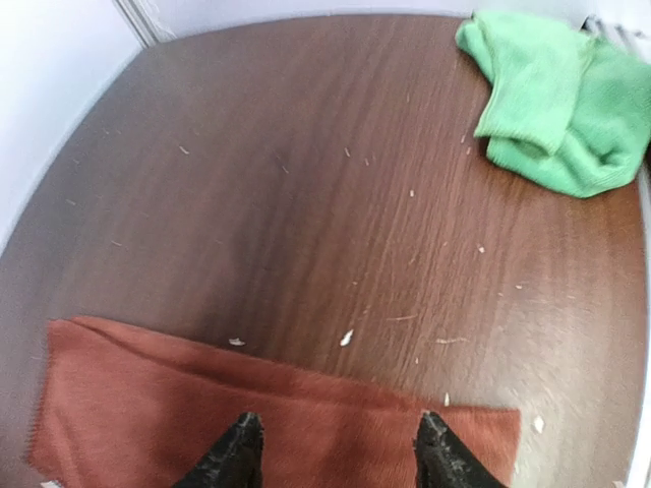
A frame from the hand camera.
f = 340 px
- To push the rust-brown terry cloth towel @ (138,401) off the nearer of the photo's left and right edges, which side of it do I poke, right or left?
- Right
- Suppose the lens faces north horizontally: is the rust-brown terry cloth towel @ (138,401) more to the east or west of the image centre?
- West
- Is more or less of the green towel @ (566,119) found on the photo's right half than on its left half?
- More
